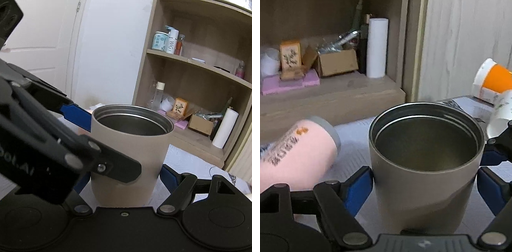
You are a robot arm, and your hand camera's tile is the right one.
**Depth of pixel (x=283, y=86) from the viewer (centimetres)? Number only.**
61.0

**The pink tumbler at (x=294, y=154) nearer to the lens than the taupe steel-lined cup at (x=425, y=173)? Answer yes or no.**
no

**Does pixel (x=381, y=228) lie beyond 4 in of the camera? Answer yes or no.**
yes

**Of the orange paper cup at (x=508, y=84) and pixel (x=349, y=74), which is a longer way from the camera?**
pixel (x=349, y=74)

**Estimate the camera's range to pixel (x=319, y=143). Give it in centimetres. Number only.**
23.0

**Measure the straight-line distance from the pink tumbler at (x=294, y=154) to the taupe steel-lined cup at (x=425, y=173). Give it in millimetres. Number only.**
139

